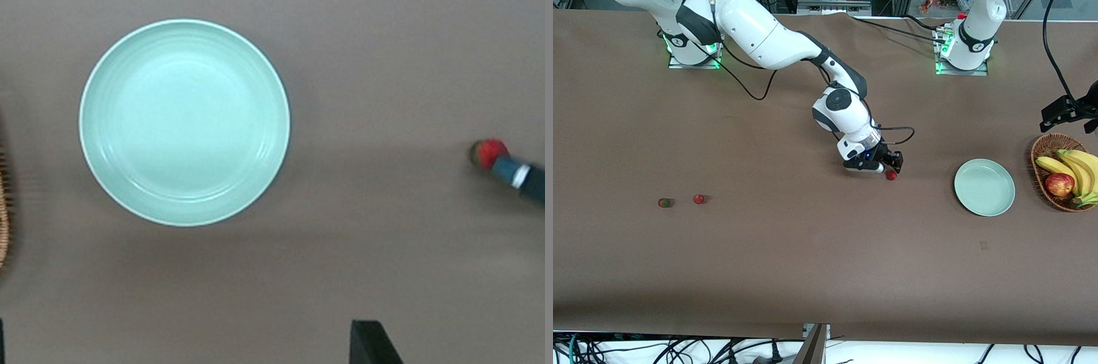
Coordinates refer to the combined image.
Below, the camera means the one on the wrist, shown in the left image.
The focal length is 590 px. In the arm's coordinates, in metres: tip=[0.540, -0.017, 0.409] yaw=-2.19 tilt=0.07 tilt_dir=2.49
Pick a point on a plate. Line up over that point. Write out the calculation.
Plate: at (106, 129)
Going straight down, the gripper lands at: (206, 108)
Error right in the image ≈ -0.097 m
Error up in the image ≈ -0.017 m
Image right, in the arm's axes = (cos(yaw), sin(yaw)) = (cos(-2.19), sin(-2.19)) = (-0.580, -0.814)
Image up, in the arm's axes = (-sin(yaw), cos(yaw)) = (0.814, -0.580)
Move = error right × image right + error up × image up = -0.097 × (-0.580, -0.814) + (-0.017) × (0.814, -0.580) = (0.042, 0.089) m
New position = tip + move = (0.540, -0.017) + (0.042, 0.089) = (0.582, 0.072) m
Length of the move = √(0.042² + 0.089²) = 0.098 m
Lined up before moving (within 0.02 m)? 0.098 ≥ 0.02, so no
